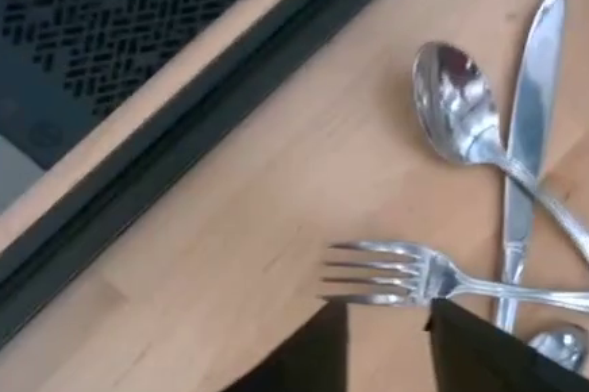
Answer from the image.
Distance of the fork @ (438,277) from the gripper fingertips?
About 93 millimeters.
Distance of the spoon @ (457,93) from the gripper fingertips?
About 113 millimeters.
Distance of the knife @ (524,134) from the gripper fingertips?
About 134 millimeters.
